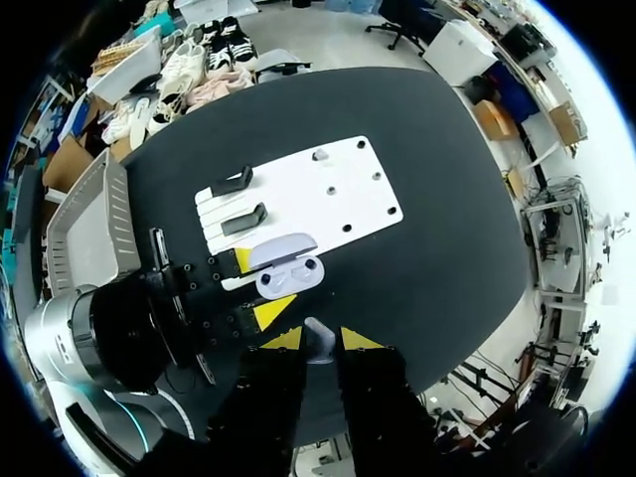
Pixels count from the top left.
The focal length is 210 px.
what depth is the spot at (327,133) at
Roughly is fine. Roughly 32 cm from the viewpoint.
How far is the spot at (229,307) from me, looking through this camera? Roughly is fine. The camera is 29 cm from the spot at (229,307).
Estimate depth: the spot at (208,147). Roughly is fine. About 29 cm from the camera.
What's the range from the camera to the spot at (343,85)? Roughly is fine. 33 cm.
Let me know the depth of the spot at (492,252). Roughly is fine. Maybe 36 cm.
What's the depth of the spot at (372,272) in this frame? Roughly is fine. It's roughly 32 cm from the lens.
